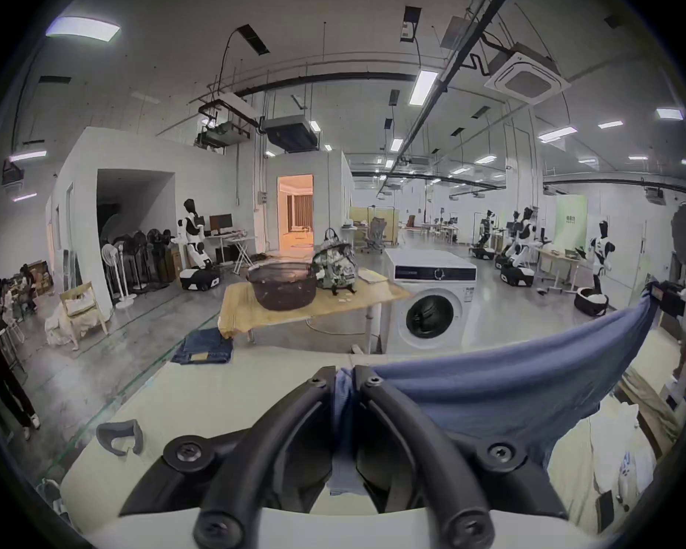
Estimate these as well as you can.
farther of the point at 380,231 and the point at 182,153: The point at 380,231.
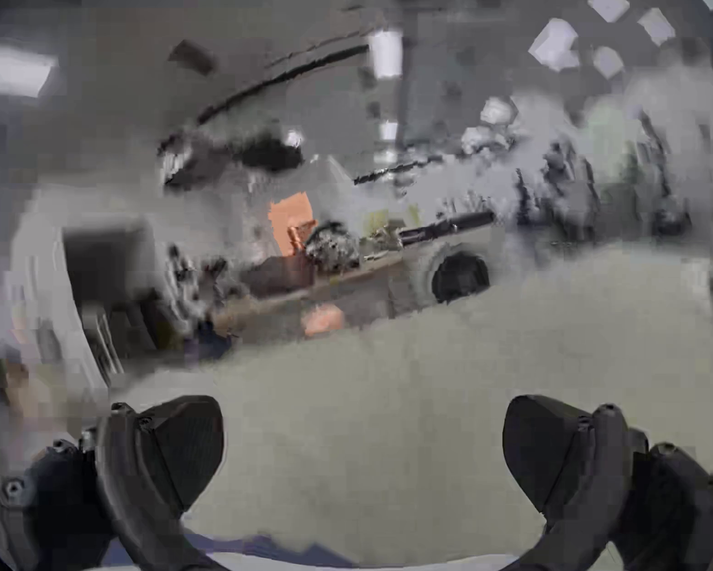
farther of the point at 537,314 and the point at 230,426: The point at 537,314.
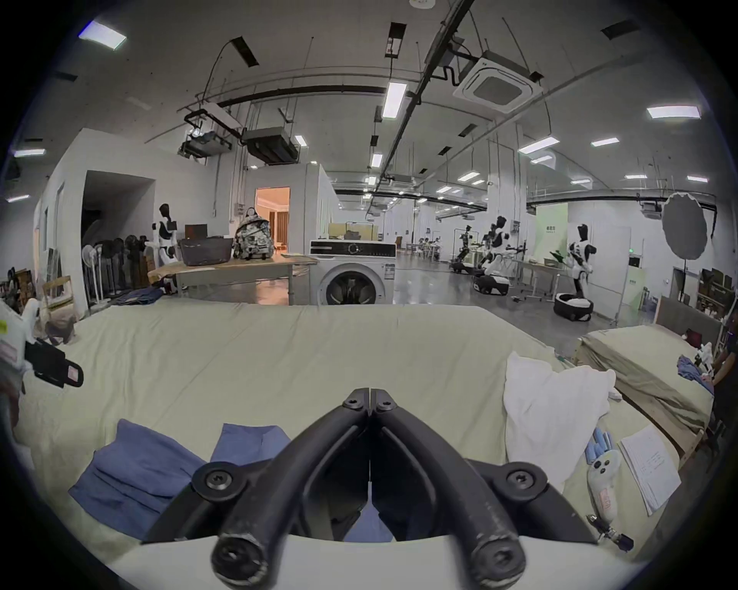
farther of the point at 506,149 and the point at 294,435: The point at 506,149.
